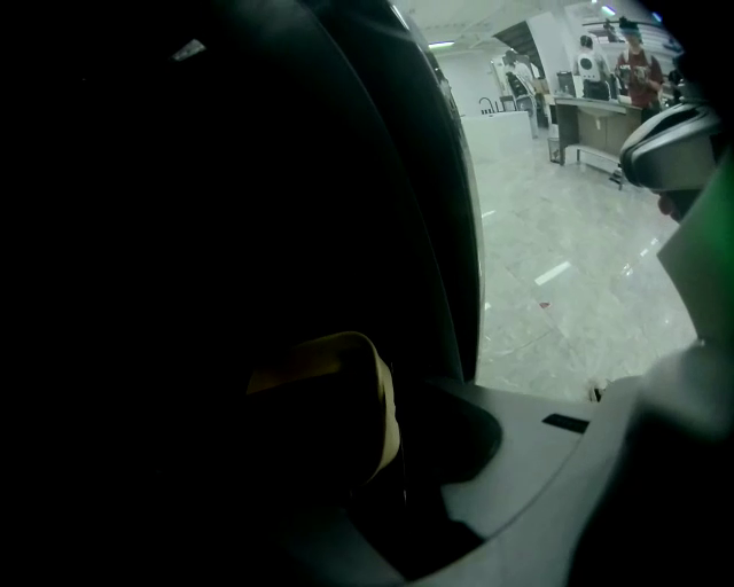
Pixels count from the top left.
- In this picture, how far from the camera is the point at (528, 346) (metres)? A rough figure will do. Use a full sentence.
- From the lens, the point at (528, 346) is about 0.52 metres away.
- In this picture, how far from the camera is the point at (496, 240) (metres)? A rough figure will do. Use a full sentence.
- From the lens, the point at (496, 240) is about 0.92 metres away.
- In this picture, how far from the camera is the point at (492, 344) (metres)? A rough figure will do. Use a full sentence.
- From the lens, the point at (492, 344) is about 0.60 metres away.
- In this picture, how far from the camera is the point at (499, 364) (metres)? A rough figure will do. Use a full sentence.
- From the lens, the point at (499, 364) is about 0.55 metres away.
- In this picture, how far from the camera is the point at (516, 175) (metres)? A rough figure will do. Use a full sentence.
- From the lens, the point at (516, 175) is about 1.25 metres away.
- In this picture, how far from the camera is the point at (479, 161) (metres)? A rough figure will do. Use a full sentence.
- From the lens, the point at (479, 161) is about 1.81 metres away.
